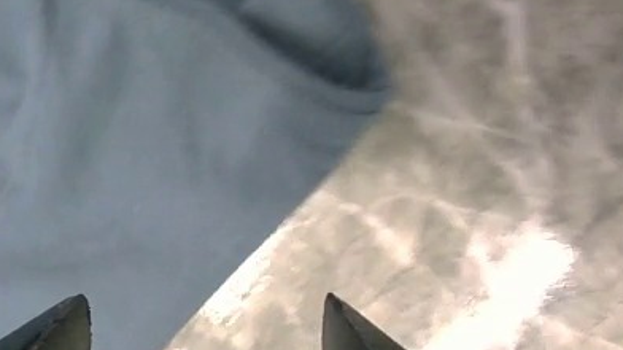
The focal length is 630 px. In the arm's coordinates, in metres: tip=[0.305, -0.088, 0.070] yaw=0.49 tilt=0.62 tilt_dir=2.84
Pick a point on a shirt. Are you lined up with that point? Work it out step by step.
Shirt: pixel (24, 129)
Spot straight below the gripper: (298, 220)
Error right in the picture ≈ -0.096 m
Error up in the picture ≈ 0.022 m
Picture right, in the arm's axes = (cos(yaw), sin(yaw)) = (cos(0.49), sin(0.49)) = (0.882, 0.471)
Picture up, in the arm's axes = (-sin(yaw), cos(yaw)) = (-0.471, 0.882)
Move = error right × picture right + error up × picture up = -0.096 × (0.882, 0.471) + 0.022 × (-0.471, 0.882) = (-0.095, -0.026) m
New position = tip + move = (0.305, -0.088) + (-0.095, -0.026) = (0.210, -0.114) m
Distance to move = √((-0.095)² + (-0.026)²) = 0.098 m
Lined up (within 0.02 m)? 0.098 ≥ 0.02, so no
